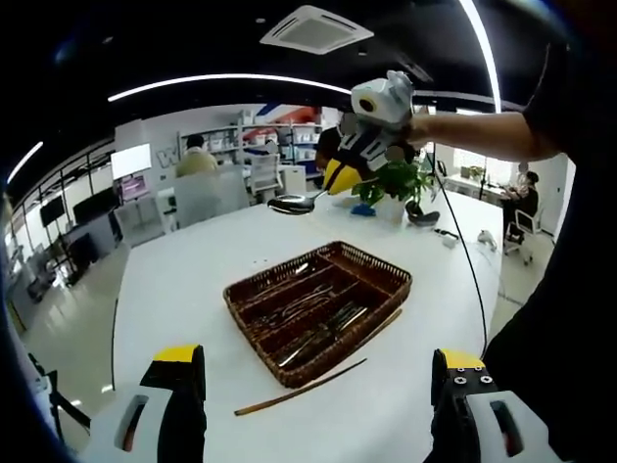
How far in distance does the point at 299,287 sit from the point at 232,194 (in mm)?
1004

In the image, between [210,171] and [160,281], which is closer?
[160,281]

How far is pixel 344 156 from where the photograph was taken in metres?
0.282

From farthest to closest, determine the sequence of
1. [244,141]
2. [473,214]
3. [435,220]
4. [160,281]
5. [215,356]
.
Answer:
[244,141]
[473,214]
[435,220]
[160,281]
[215,356]

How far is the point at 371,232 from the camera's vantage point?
0.760 m

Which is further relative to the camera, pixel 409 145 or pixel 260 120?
pixel 260 120

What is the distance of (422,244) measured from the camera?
65.6cm

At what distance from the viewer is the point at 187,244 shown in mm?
740

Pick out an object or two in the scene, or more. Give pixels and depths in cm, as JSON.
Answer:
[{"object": "thin wooden stick", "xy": [301, 388], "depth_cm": 24.8}, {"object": "potted plant", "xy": [396, 182], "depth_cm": 73.6}, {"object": "brown wicker tray", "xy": [389, 274], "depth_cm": 46.5}, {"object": "spoon", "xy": [292, 205], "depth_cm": 24.8}]

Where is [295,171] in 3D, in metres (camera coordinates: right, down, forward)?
(-0.215, -0.949, 3.186)

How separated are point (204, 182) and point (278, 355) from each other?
114.1 centimetres

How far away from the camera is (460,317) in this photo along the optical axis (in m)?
0.331

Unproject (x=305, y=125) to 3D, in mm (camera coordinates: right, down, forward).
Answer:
(-127, -2860, 5059)

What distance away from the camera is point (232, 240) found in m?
0.745

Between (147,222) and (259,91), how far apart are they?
13.854 feet

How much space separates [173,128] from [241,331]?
4977 mm

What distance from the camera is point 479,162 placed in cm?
317.5

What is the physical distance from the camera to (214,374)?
0.258 meters
